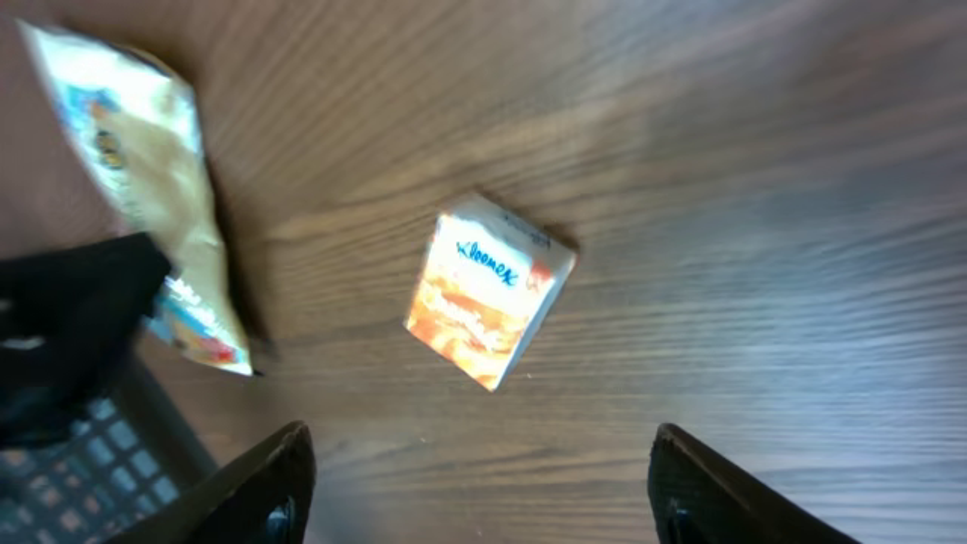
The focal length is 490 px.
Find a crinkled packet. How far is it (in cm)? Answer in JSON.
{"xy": [123, 98], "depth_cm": 24.6}
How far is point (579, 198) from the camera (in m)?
0.191
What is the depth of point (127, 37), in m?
0.278
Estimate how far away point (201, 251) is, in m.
0.296
